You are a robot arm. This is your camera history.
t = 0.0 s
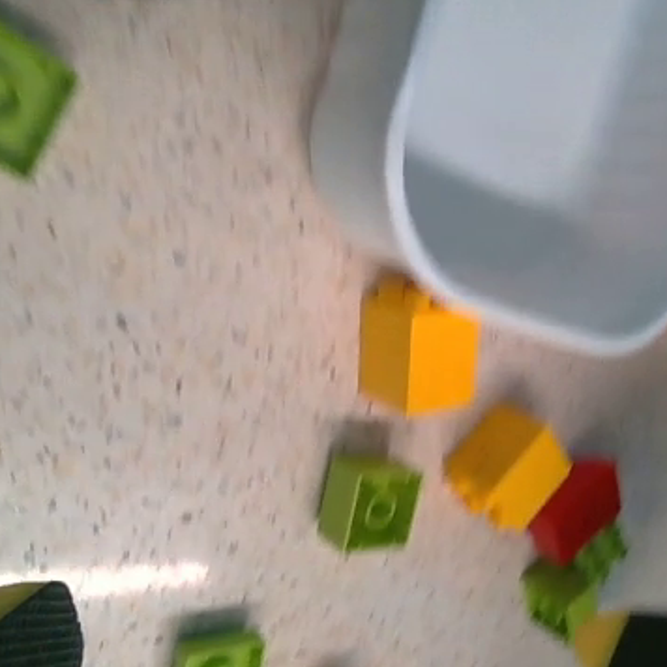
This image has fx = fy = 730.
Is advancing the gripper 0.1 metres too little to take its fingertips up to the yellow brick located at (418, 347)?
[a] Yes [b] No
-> a
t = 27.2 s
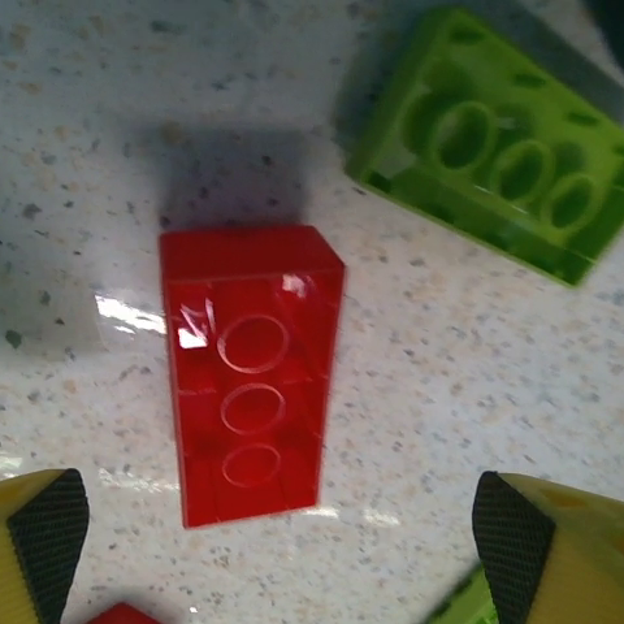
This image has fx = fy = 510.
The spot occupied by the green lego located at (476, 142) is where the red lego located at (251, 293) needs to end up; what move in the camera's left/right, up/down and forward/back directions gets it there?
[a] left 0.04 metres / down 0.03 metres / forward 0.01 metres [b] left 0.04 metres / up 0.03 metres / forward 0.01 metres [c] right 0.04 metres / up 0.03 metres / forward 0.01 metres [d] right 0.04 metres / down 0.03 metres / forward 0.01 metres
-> c
